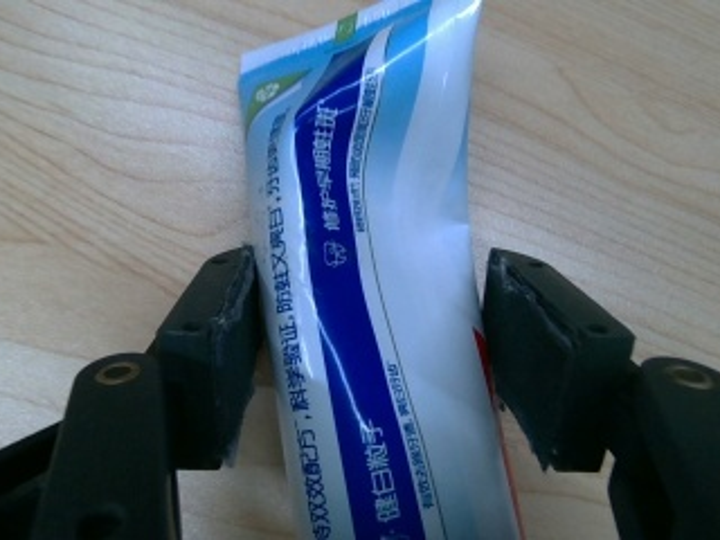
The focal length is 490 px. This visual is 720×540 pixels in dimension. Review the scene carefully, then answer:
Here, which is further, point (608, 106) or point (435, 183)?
point (608, 106)

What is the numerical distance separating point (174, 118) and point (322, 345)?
69 mm

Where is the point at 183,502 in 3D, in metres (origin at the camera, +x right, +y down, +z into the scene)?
(-0.037, 0.049, 0.100)

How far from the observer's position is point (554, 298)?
0.078 meters

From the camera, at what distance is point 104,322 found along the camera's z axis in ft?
0.342

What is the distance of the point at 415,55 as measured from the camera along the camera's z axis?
9.1 centimetres

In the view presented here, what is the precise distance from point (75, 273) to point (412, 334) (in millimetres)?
75

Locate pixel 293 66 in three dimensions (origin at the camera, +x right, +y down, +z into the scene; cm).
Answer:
(-1.5, -4.5, 10.8)

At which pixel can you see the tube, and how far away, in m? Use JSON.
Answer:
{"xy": [367, 280], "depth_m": 0.090}

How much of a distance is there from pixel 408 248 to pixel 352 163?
19mm

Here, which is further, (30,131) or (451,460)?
(30,131)

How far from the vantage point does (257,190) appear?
9.6 cm

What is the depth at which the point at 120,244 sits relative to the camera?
0.108 meters

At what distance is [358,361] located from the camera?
8.7 cm

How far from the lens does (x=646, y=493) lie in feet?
0.208

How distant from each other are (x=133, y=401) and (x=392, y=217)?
2.15 inches

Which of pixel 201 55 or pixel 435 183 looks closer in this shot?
pixel 435 183

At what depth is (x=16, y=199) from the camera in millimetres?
106
